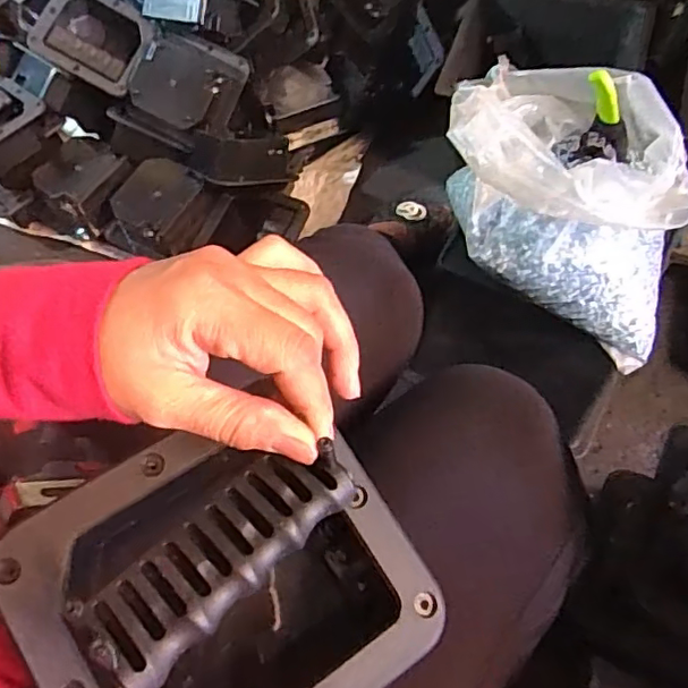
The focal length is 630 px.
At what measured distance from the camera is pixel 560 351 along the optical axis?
0.665 m

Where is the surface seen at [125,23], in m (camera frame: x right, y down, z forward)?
(-0.327, -0.479, 0.934)

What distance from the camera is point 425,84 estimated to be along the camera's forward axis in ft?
3.334

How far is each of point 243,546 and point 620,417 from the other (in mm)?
713

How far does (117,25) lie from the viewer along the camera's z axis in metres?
0.932

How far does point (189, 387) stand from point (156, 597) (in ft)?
0.247

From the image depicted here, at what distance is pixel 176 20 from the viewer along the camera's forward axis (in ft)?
2.991

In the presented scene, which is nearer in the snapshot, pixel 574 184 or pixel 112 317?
pixel 112 317

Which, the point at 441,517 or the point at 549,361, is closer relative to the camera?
the point at 441,517

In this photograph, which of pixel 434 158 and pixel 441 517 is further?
pixel 434 158

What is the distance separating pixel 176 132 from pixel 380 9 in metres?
0.406

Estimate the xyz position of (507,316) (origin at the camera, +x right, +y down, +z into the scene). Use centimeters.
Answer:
(17.7, -3.0, 68.9)

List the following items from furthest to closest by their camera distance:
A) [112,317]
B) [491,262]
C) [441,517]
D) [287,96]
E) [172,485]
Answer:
[287,96], [491,262], [441,517], [172,485], [112,317]

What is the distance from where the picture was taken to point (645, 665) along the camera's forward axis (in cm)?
58.7

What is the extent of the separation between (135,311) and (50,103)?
0.848m

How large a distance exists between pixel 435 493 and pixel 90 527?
180 millimetres

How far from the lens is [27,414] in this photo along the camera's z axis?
0.270 m

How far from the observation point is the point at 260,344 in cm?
23.4

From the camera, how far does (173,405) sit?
0.782ft

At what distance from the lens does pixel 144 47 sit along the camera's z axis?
90.8 centimetres

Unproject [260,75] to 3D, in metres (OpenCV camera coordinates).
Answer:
(-0.135, -0.433, 1.010)

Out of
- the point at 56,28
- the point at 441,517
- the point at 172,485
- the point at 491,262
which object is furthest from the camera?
the point at 56,28

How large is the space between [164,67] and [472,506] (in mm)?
806
